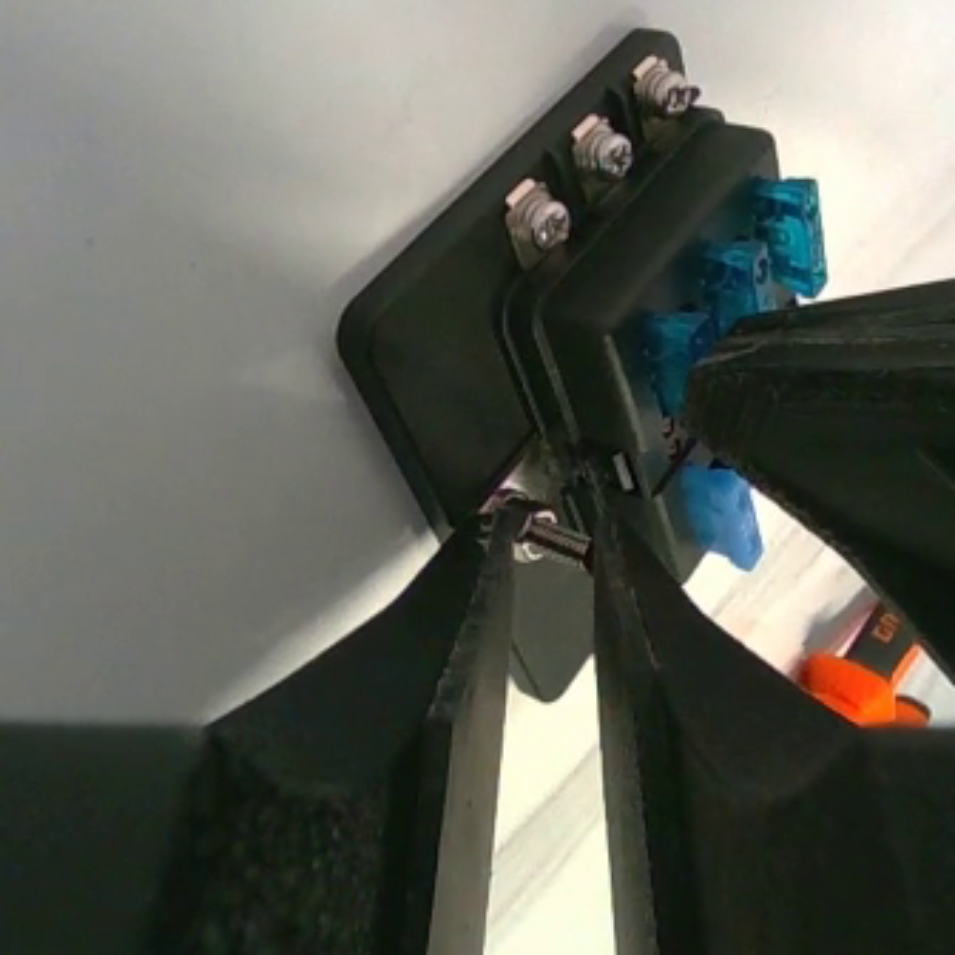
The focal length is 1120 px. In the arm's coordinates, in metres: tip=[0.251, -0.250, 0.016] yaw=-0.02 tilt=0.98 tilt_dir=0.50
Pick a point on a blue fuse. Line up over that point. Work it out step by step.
Blue fuse: pixel (717, 498)
Going straight down, the gripper lands at: (506, 525)
Error right in the picture ≈ 0.022 m
Error up in the picture ≈ 0.000 m
Picture right, in the arm's axes = (cos(yaw), sin(yaw)) = (cos(-0.02), sin(-0.02)) = (1.000, -0.020)
Picture up, in the arm's axes = (-sin(yaw), cos(yaw)) = (0.020, 1.000)
Move = error right * picture right + error up * picture up = 0.022 * (1.000, -0.020) + 0.000 * (0.020, 1.000) = (0.022, 0.000) m
Target = tip + move = (0.251, -0.250) + (0.022, 0.000) = (0.273, -0.250) m
Length of the move = sqrt(0.022^2 + 0.000^2) = 0.022 m
Lined up before the move (within 0.02 m)? 0.022 >= 0.02, so no
